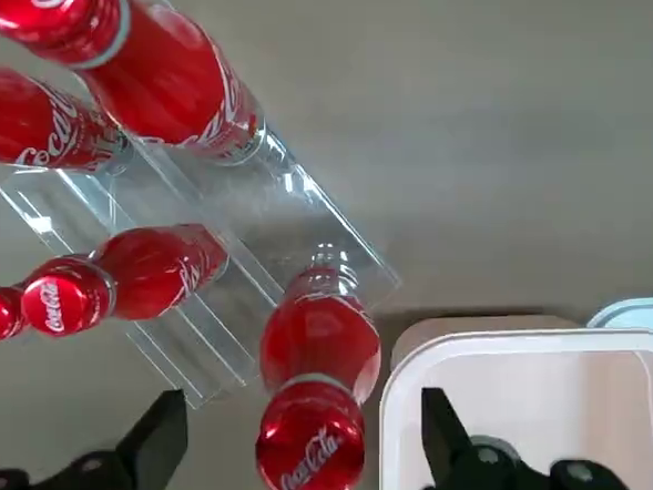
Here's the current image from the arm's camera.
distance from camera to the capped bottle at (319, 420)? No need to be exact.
approx. 11 cm
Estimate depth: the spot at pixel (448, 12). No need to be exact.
approx. 40 cm
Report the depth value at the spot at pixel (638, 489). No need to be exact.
approx. 36 cm
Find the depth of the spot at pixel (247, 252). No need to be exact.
approx. 43 cm
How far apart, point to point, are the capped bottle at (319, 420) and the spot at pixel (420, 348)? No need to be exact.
approx. 20 cm
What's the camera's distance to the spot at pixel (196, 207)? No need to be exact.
approx. 43 cm
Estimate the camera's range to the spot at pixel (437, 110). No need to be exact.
approx. 41 cm
